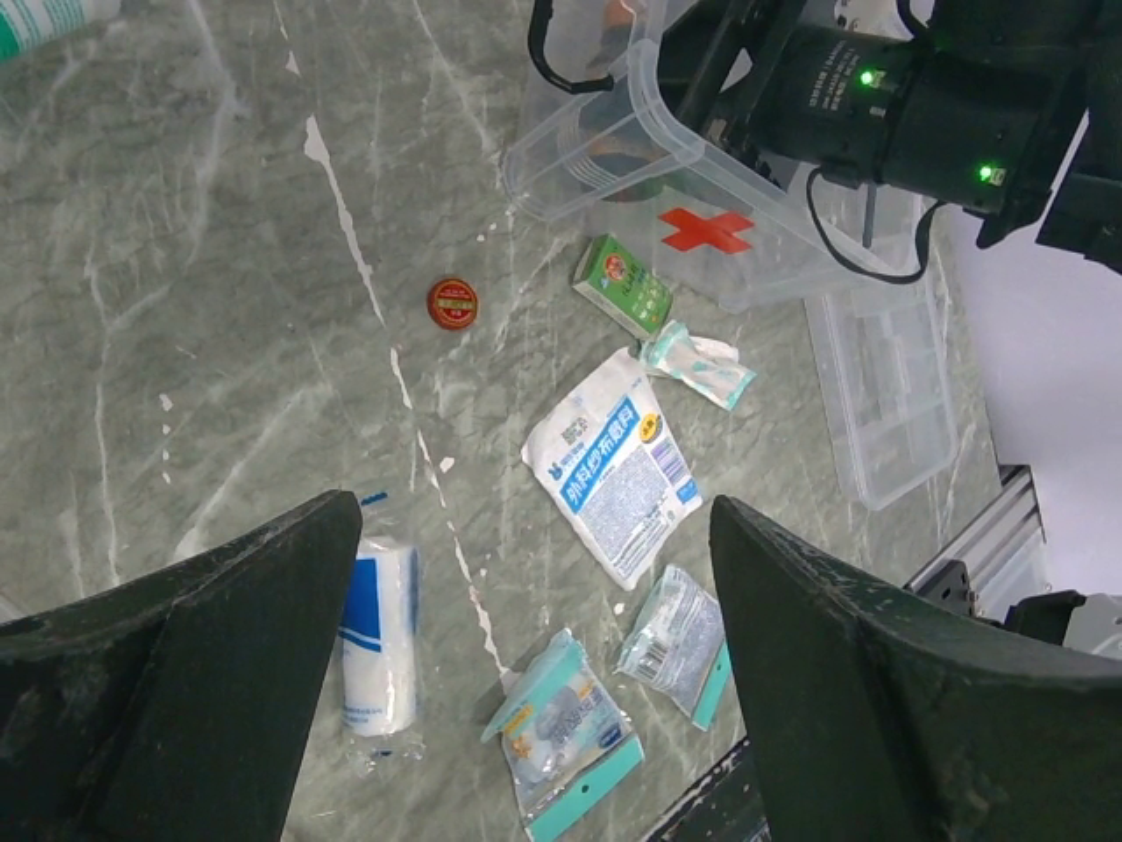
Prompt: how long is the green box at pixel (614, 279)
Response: 6.2 cm

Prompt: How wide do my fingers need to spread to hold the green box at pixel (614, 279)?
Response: 3.6 cm

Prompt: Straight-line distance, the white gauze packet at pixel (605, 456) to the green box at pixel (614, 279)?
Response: 10.1 cm

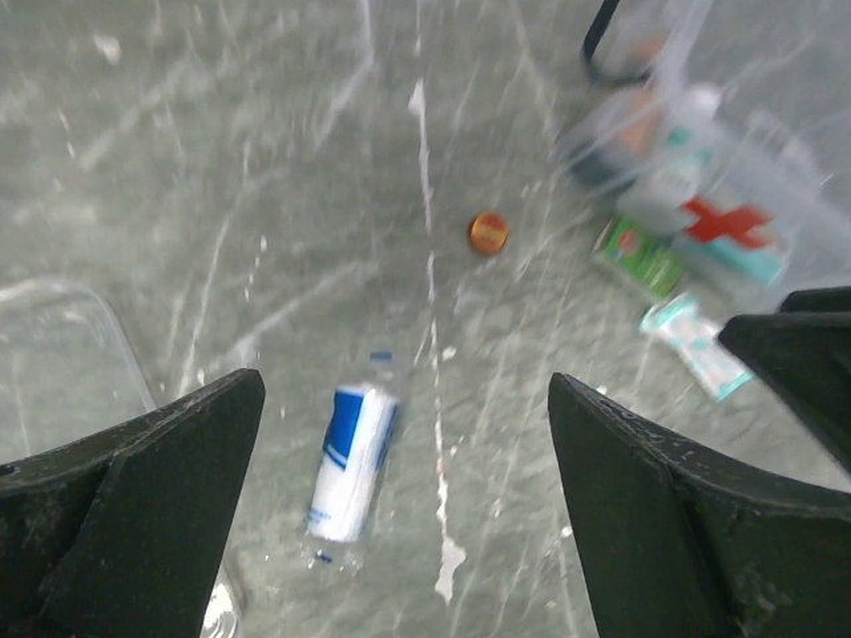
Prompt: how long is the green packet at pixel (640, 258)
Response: 6.1 cm

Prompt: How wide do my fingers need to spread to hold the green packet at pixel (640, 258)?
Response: 3.5 cm

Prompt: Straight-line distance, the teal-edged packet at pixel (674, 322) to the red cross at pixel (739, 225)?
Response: 7.9 cm

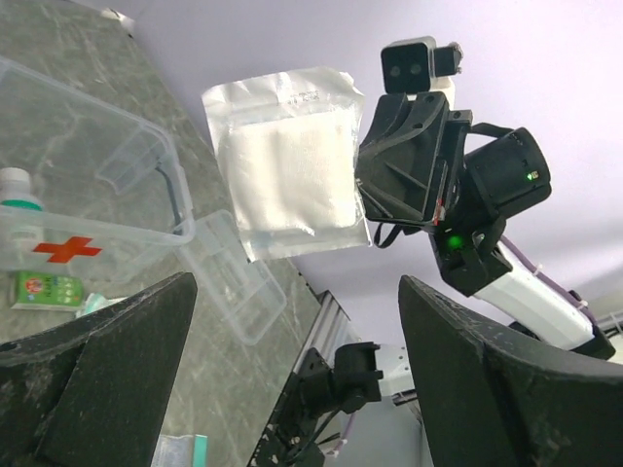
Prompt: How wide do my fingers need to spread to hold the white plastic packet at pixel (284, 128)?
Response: 7.7 cm

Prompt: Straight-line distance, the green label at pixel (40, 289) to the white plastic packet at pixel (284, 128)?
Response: 31.4 cm

